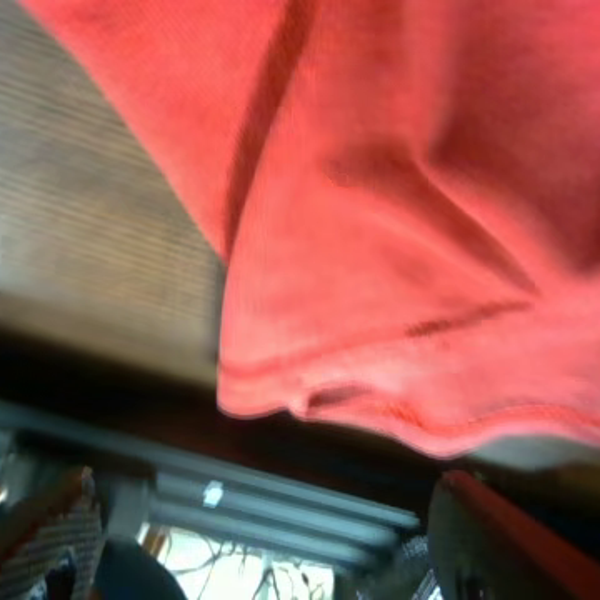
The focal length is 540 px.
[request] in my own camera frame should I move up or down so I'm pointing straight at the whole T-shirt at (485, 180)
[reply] Up, as the camera sees it.
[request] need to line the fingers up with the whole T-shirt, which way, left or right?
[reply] I'd say right.
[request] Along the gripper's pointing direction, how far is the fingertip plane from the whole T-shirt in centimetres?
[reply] Approx. 2.9 cm.
